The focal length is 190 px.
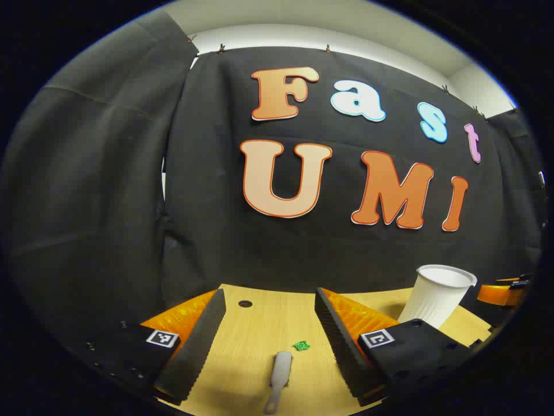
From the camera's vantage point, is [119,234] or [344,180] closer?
[119,234]

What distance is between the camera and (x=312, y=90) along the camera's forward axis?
1.889ft

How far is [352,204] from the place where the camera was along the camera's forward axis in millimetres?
599

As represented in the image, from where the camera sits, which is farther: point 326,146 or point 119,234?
point 326,146

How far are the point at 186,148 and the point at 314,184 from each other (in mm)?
466

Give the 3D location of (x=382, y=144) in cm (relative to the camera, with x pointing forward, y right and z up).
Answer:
(56.5, 39.6, 26.8)

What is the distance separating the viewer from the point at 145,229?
452mm

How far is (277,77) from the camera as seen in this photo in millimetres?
581

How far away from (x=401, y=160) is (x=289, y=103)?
1.622 feet

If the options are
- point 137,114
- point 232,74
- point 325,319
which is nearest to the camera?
point 325,319

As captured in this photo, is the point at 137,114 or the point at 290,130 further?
the point at 290,130

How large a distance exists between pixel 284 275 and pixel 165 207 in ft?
1.694

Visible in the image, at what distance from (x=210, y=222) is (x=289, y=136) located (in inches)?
17.30

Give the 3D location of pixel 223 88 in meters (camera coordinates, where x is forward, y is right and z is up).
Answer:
(0.590, -0.221, 0.572)

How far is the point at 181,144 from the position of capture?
1.788 ft

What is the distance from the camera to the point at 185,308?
10.0cm

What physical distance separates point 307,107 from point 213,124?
360 millimetres

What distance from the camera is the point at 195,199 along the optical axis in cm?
57.6

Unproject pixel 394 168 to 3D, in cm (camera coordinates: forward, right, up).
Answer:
(56.3, 43.7, 16.7)

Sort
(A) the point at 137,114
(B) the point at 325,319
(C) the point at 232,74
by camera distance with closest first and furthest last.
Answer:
1. (B) the point at 325,319
2. (A) the point at 137,114
3. (C) the point at 232,74

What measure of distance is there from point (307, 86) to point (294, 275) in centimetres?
85.2

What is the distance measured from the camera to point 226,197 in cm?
63.5

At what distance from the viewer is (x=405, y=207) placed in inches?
22.83
